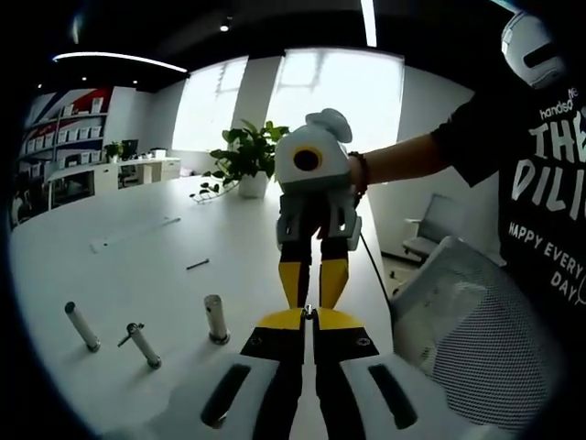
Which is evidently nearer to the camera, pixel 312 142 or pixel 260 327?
pixel 260 327

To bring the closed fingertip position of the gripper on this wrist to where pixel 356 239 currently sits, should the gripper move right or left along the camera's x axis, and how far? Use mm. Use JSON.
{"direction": "right", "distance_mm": 44}

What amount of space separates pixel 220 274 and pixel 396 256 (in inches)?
92.54

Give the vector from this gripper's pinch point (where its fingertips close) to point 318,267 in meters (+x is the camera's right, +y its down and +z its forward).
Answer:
(0.025, 0.035, 0.288)

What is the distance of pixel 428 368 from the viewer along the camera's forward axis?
0.18 meters

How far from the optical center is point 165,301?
212 mm

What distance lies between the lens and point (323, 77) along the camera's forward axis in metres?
2.05

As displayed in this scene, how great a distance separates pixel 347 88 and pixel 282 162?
2.52 metres

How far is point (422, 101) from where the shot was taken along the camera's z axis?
1685mm

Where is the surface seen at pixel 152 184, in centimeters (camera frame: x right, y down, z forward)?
(-84.0, -21.2, 81.1)

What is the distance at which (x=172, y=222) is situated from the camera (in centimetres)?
45.9

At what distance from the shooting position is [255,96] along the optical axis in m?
2.41

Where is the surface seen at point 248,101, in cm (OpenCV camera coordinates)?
(-85.7, -186.2, 245.4)

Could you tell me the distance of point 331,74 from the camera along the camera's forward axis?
6.574ft

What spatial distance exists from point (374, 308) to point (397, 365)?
281mm

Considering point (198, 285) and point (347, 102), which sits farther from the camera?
point (347, 102)

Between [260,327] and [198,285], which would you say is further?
[198,285]

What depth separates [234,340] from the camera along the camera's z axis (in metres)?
0.19

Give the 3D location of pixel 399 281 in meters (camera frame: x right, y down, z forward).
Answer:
(0.905, 0.559, 1.630)

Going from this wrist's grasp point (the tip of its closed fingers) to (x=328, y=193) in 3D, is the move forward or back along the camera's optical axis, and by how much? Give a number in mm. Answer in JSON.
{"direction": "forward", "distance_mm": 86}

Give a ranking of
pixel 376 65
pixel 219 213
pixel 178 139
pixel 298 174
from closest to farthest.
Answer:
pixel 298 174, pixel 219 213, pixel 376 65, pixel 178 139

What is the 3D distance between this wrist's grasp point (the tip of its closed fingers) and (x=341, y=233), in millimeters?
80

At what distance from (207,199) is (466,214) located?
2.66 meters

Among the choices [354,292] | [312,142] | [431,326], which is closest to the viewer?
[312,142]

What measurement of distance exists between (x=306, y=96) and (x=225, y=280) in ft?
8.56

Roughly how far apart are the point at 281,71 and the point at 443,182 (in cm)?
267.5

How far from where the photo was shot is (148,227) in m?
0.39
